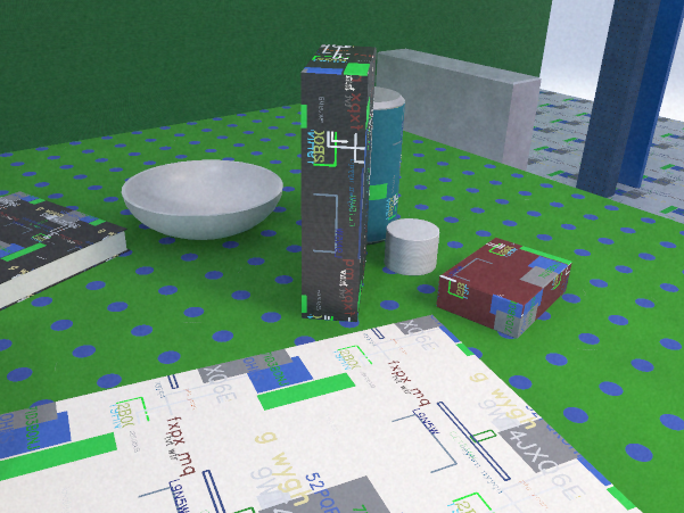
- In three-dimensional space, how far apart are the box at (503, 286) and the bowl at (203, 198)? (in cm) Round it. Digits only.
= 31
- In three-dimensional space, how far apart are the spot at pixel (387, 193) and the spot at pixel (231, 397)? (in cm) Round it. Digits only.
= 24
- In three-dimensional space, how far apart are the spot at pixel (9, 420) and the spot at pixel (461, 356)? (in cm) Round it. Digits only.
= 27
- In three-dimensional space, how far apart are the spot at pixel (64, 215) and the spot at pixel (188, 507)? (in cm) Round it. Digits only.
= 33
- Which object has the greater depth, the box at (503, 286) or the bowl at (203, 198)?
= bowl
- Quick one: depth of the spot at pixel (64, 215)? (in cm) Round it. Digits only.
= 55
